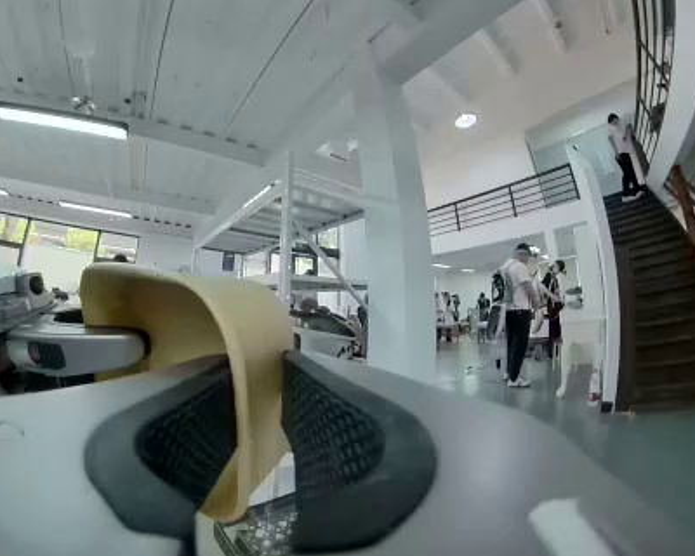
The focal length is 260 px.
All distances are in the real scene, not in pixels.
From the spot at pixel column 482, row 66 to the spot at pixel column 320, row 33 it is 4833mm.
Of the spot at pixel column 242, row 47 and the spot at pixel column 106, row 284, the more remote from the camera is the spot at pixel column 242, row 47.
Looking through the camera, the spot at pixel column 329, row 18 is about 1098mm away.
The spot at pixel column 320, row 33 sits 1199mm from the camera.
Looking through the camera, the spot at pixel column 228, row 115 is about 1835mm away.
